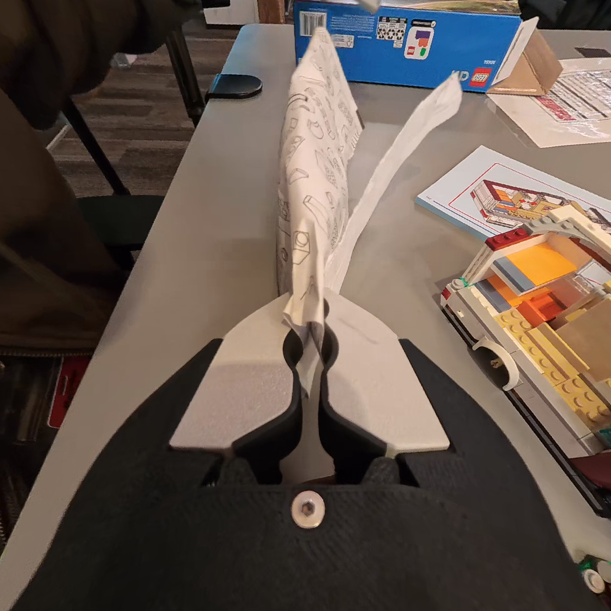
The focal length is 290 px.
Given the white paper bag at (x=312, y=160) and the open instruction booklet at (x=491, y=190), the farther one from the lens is the open instruction booklet.
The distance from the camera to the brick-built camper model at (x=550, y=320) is 17.4cm.
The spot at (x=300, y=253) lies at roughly 10.4cm from the camera.
